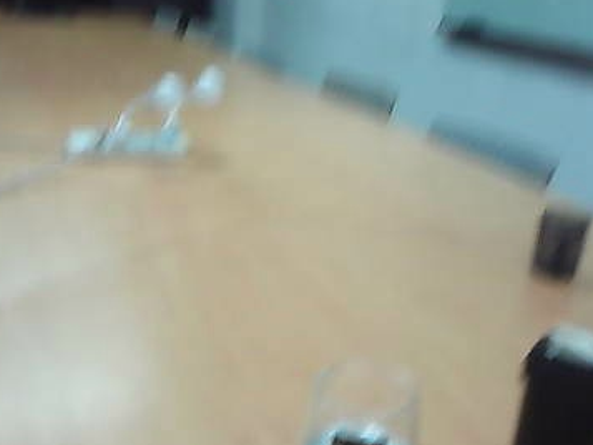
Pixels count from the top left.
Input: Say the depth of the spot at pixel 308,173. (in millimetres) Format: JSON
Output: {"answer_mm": 1890}
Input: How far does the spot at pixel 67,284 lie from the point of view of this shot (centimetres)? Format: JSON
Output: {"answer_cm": 111.4}
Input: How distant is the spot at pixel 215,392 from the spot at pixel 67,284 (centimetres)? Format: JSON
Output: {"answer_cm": 38.2}
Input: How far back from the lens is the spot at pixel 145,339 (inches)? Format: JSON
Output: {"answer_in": 37.8}
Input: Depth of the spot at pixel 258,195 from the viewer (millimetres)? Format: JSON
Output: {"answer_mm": 1669}
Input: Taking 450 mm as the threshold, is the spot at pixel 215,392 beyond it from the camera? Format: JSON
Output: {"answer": true}
